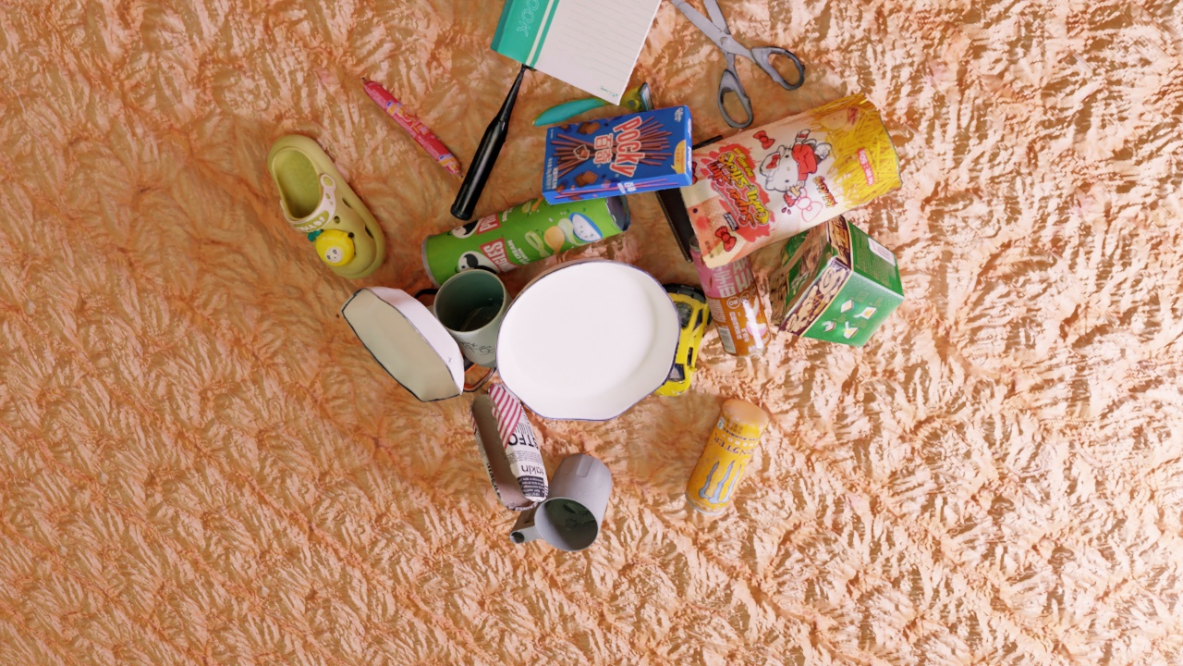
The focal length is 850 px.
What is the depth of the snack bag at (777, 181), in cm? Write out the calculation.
Edge pixels: (689, 217), (890, 138)
True span ≈ 21.9 cm
Apparent span = √((890 − 689)² + (217 − 138)²) = 216 px
Depth = focal length × true span ÷ apparent span = 850 × 21.9 ÷ 216 = 86.2 cm
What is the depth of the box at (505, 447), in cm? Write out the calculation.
Edge pixels: (491, 384), (534, 506)
True span ≈ 16.3 cm
Apparent span = √((534 − 491)² + (506 − 384)²) = 129 px
Depth = focal length × true span ÷ apparent span = 850 × 16.3 ÷ 129 = 107.4 cm
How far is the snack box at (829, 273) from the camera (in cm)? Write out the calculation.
Edge pixels: (771, 284), (902, 284)
True span ≈ 13.8 cm
Apparent span = 902 − 771 = 131 px
Depth = focal length × true span ÷ apparent span = 850 × 13.8 ÷ 131 = 89.5 cm
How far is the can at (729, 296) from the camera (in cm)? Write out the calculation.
Edge pixels: (694, 237), (734, 355)
True span ≈ 13.8 cm
Apparent span = √((734 − 694)² + (355 − 237)²) = 125 px
Depth = focal length × true span ÷ apparent span = 850 × 13.8 ÷ 125 = 93.8 cm
